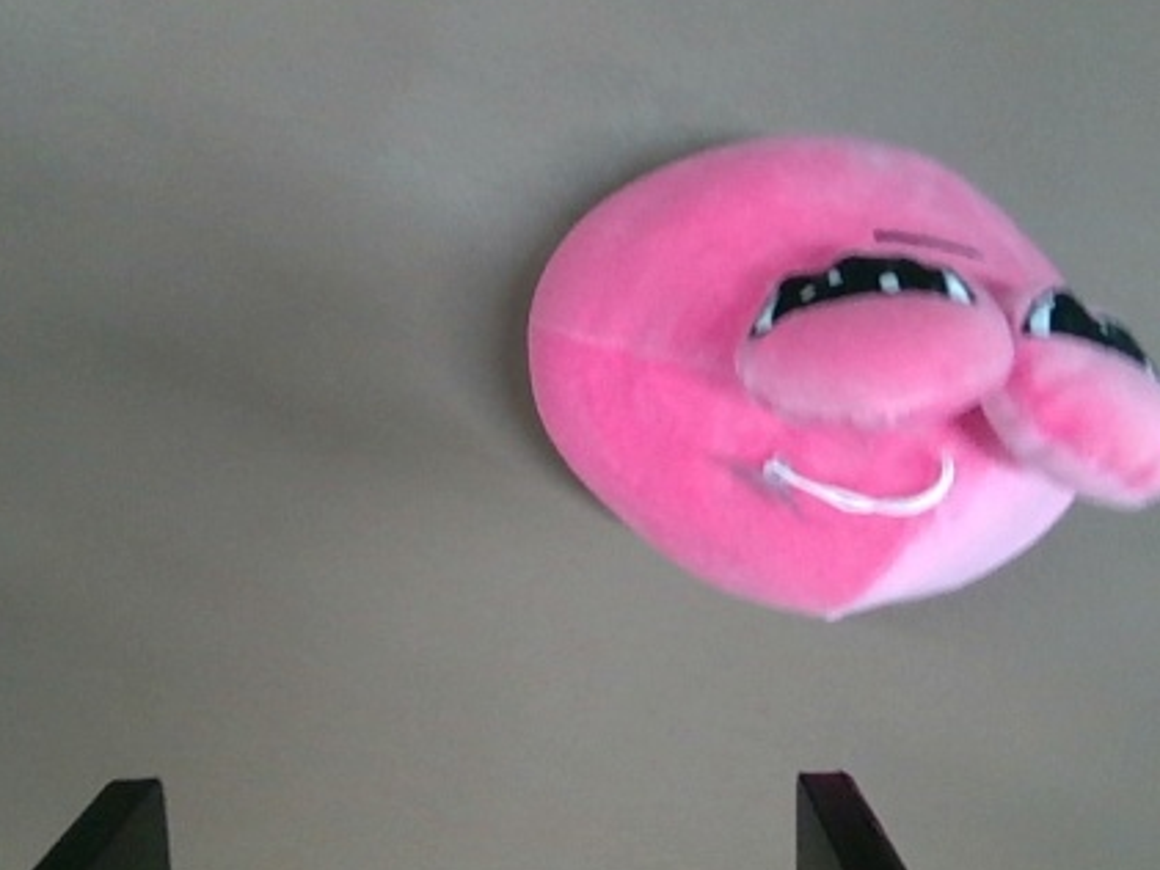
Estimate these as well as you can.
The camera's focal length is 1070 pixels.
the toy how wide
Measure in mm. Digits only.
162
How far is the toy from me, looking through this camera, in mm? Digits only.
238
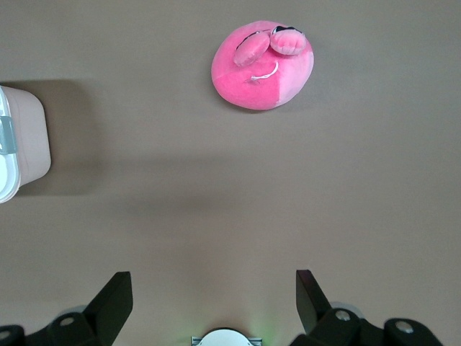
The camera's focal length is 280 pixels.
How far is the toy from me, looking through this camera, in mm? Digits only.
446
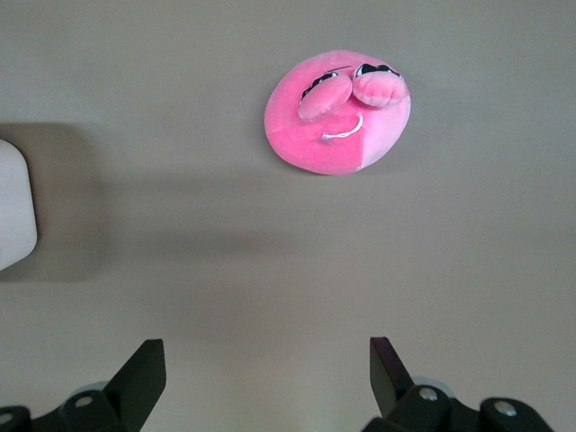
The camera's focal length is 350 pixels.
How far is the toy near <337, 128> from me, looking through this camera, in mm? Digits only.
393
